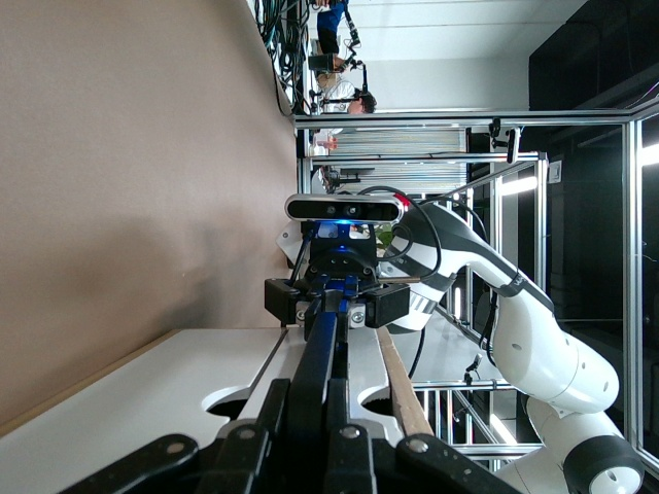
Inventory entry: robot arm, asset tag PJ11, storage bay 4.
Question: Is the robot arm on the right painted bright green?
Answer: No, it's mostly white.

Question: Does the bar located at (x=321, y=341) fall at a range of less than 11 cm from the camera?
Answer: no

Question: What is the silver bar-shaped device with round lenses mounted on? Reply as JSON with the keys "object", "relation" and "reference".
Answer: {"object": "silver device with lenses", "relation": "on", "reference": "black gripper assembly"}

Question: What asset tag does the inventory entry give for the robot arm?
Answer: The robot arm's asset tag is PJ11.

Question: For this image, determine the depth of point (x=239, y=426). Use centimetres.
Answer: approximately 12 cm

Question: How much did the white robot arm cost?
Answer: Can't tell from the photo.

